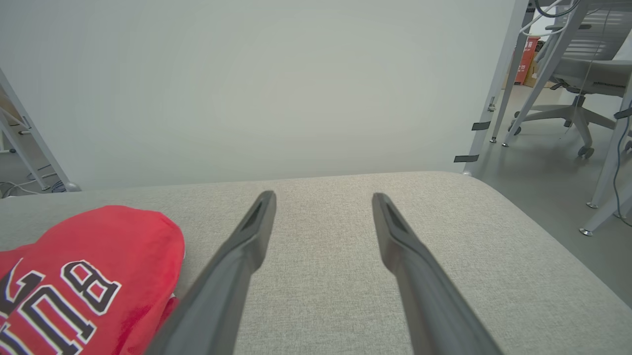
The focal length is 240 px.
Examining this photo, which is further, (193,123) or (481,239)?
(193,123)

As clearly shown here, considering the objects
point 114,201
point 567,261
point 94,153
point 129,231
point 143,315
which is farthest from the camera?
point 94,153

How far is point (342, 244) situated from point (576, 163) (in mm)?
1877

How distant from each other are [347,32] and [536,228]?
0.485 meters

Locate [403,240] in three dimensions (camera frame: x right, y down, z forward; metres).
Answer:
(0.030, 0.022, 0.083)

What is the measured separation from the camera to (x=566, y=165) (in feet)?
4.477

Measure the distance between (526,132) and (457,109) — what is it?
1.730 metres

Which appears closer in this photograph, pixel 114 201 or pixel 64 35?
pixel 114 201

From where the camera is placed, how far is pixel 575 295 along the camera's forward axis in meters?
0.237

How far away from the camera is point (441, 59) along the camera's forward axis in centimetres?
53.6

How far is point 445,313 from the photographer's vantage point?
0.198ft

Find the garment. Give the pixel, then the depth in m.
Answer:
(89,257), 0.214 m

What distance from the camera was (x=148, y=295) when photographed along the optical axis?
20.3 cm

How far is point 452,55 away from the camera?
0.533m

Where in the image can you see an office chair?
[577,99]

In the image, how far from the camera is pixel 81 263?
205 mm

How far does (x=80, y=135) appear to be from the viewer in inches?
24.73

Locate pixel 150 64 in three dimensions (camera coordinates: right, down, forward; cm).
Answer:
(-37.1, -25.5, 53.4)

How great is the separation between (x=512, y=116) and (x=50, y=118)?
8.750 feet
